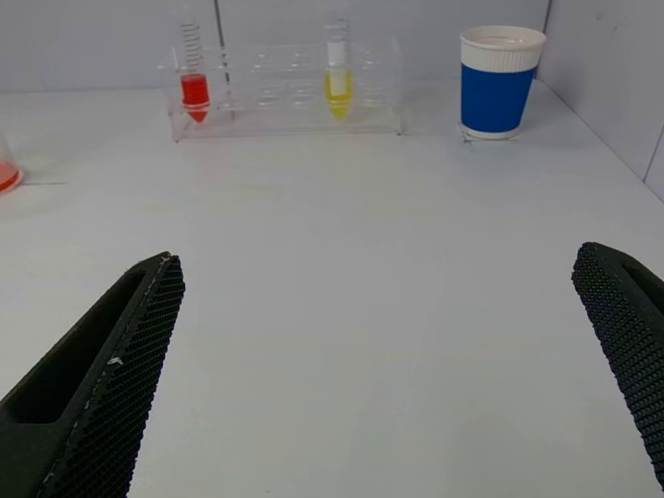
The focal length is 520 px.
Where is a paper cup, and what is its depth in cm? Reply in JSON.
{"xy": [500, 53], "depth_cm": 45.8}
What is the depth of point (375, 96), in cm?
52.9
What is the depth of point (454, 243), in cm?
38.1
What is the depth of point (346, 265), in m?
0.365
